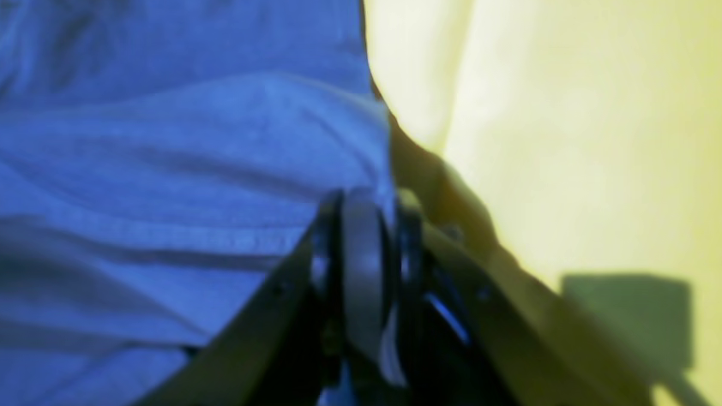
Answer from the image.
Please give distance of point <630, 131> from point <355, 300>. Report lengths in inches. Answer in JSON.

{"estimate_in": 6.1}

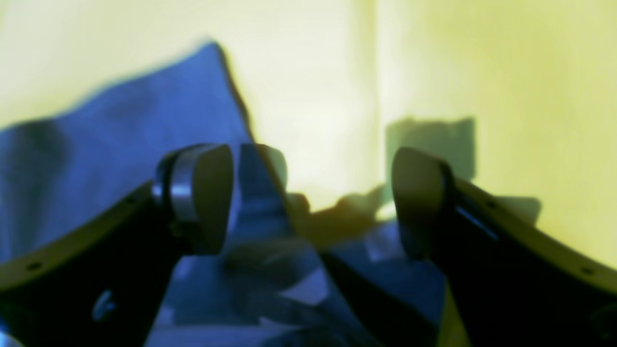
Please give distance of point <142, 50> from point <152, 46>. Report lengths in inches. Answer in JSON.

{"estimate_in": 0.3}

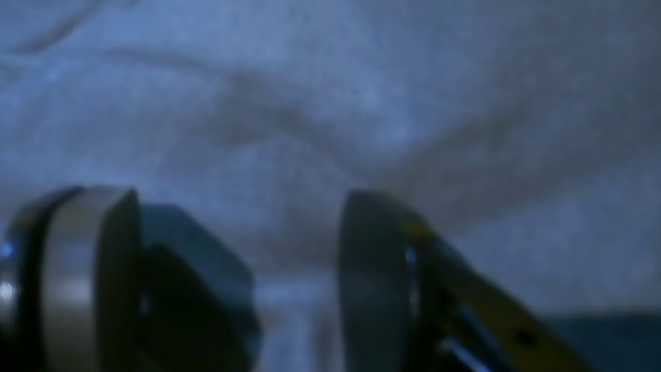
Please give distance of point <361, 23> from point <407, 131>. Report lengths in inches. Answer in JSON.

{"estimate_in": 0.8}

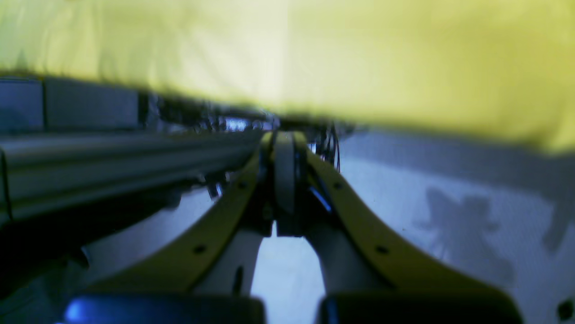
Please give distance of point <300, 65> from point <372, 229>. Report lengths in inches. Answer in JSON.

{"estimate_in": 6.4}

